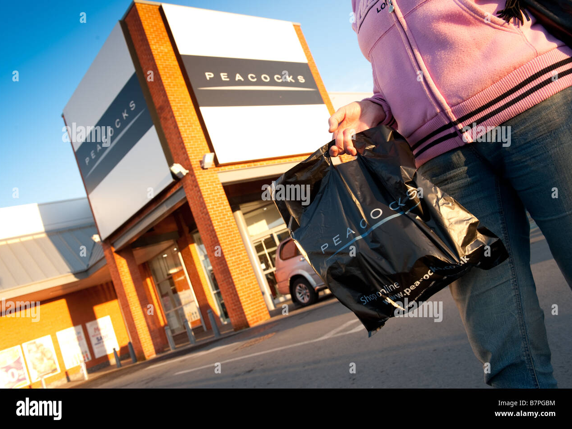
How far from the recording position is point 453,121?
127cm

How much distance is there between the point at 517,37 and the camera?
45.7 inches

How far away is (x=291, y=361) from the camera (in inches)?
176

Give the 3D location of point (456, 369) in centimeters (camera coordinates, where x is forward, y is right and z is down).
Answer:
(266, 111, 101)

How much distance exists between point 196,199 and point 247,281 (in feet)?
7.93

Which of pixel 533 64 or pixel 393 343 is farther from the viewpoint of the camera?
pixel 393 343

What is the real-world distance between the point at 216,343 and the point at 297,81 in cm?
858

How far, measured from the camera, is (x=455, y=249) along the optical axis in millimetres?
1201

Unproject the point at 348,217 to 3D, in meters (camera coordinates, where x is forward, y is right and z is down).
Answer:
(1.36, 0.21, 0.01)

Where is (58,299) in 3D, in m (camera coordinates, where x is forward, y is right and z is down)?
(19.62, -10.90, 4.09)

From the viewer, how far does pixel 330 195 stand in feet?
4.71

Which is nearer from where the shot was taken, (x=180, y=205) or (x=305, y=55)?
(x=180, y=205)

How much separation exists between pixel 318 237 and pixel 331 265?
0.11m

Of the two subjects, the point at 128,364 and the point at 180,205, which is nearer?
the point at 180,205

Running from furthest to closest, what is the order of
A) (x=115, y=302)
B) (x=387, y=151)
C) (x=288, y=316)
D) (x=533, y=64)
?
(x=115, y=302)
(x=288, y=316)
(x=387, y=151)
(x=533, y=64)

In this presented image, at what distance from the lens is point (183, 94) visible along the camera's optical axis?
35.3 feet

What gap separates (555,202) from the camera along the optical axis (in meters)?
1.13

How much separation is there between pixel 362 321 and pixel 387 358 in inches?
89.9

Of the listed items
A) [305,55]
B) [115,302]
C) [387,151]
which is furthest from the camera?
[115,302]

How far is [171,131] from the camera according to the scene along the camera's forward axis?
10506 millimetres

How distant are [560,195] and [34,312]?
21.8 m

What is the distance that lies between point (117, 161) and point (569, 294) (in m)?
12.1

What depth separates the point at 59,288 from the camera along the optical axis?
1735 cm
